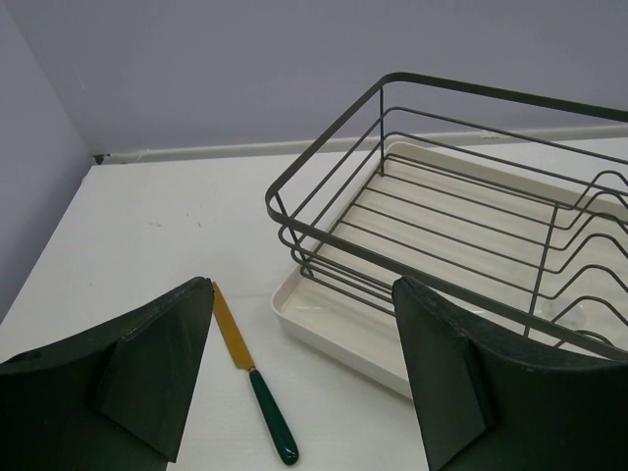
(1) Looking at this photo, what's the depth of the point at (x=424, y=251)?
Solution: about 38.0 centimeters
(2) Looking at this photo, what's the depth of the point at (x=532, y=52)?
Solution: about 50.7 centimeters
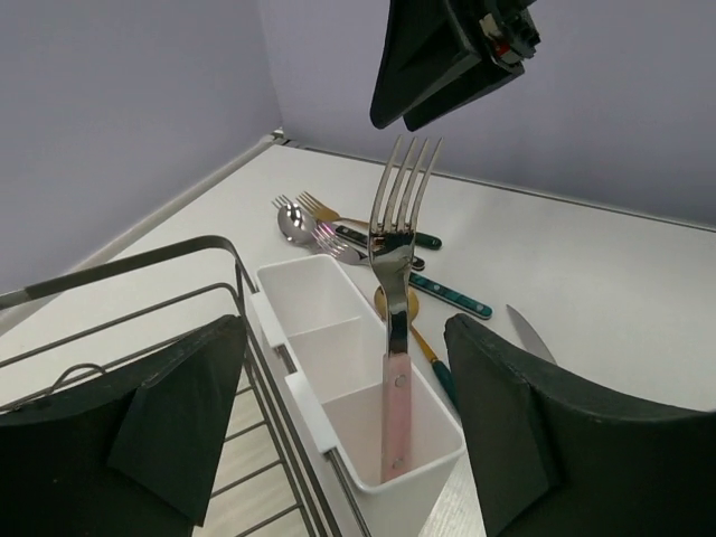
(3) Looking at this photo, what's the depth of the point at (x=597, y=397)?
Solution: about 7.6 centimeters
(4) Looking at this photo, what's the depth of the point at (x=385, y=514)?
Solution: about 17.8 centimeters
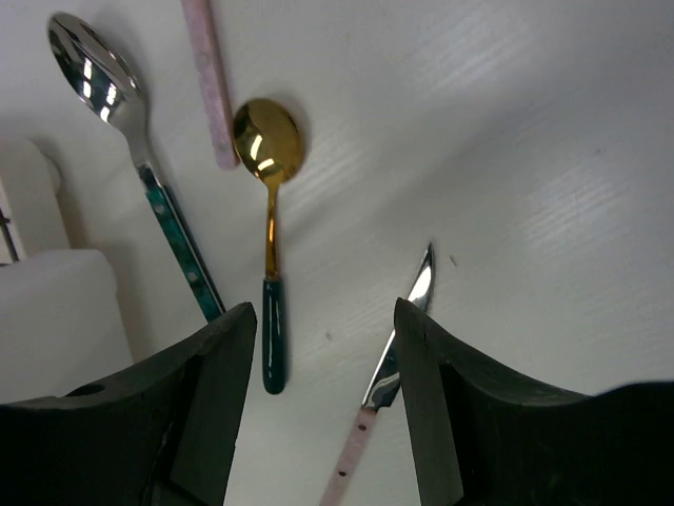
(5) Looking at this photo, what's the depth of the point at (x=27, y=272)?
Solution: about 20.7 centimeters
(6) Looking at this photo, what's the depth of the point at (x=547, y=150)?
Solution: about 19.2 centimeters
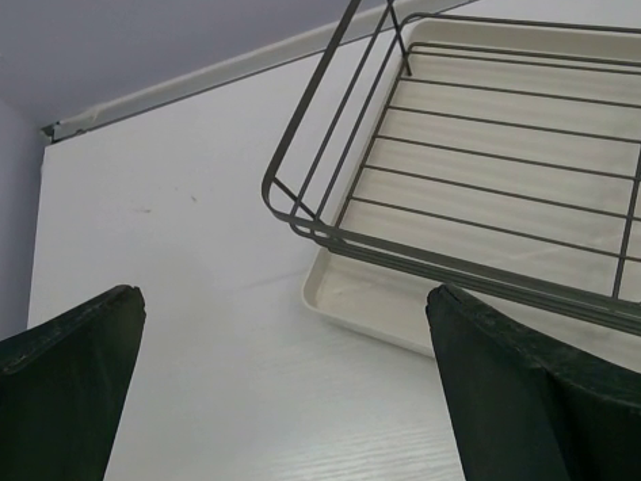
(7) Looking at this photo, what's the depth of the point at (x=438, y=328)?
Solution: about 14.2 centimeters
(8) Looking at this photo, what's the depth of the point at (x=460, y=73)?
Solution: about 45.0 centimeters
